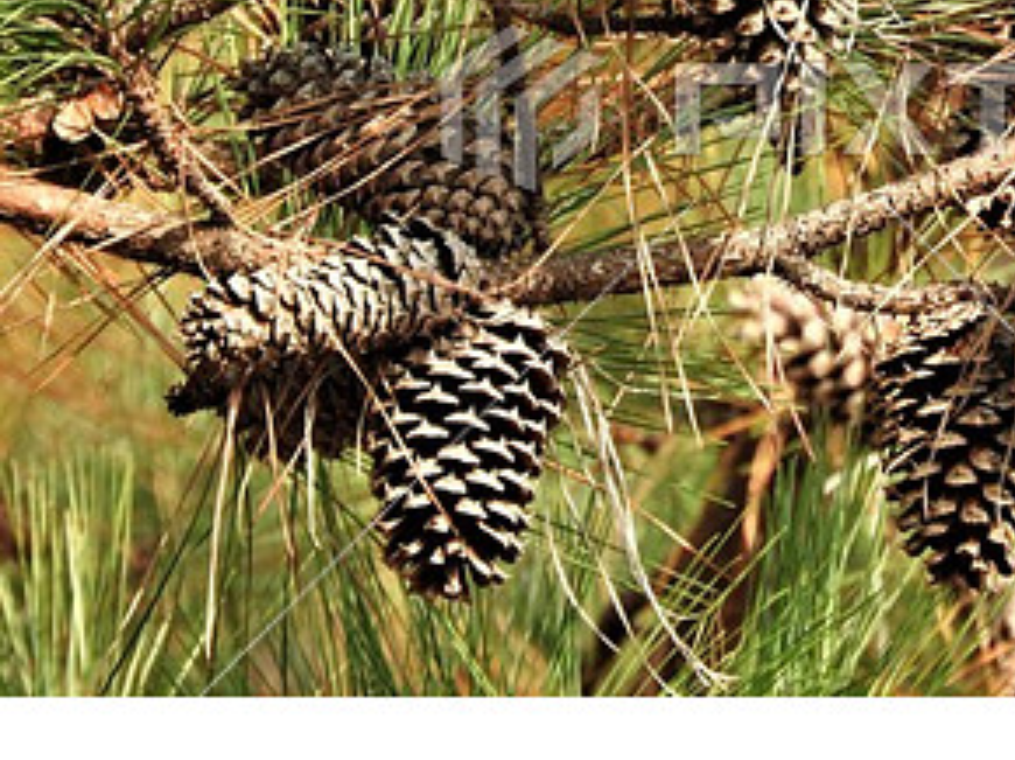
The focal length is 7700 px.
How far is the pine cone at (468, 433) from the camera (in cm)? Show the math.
Edge pixels: (502, 304), (419, 592)
Actual size ≈ 9.6 cm
Size in pixels = sqrt((502 - 419)^2 + (592 - 304)^2) = 300 px
Distance from the camera = focal length * actual size / size in pixels = 7700 * 9.6 / 300 = 246.4 cm
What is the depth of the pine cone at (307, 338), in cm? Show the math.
Edge pixels: (429, 224), (241, 439)
Actual size ≈ 9.2 cm
Size in pixels = sqrt((429 - 241)^2 + (439 - 224)^2) = 286 px
Distance from the camera = focal length * actual size / size in pixels = 7700 * 9.2 / 286 = 247.7 cm
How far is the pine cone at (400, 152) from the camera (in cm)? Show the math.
Edge pixels: (234, 83), (542, 211)
Actual size ≈ 11.1 cm
Size in pixels = sqrt((542 - 234)^2 + (211 - 83)^2) = 334 px
Distance from the camera = focal length * actual size / size in pixels = 7700 * 11.1 / 334 = 255.9 cm
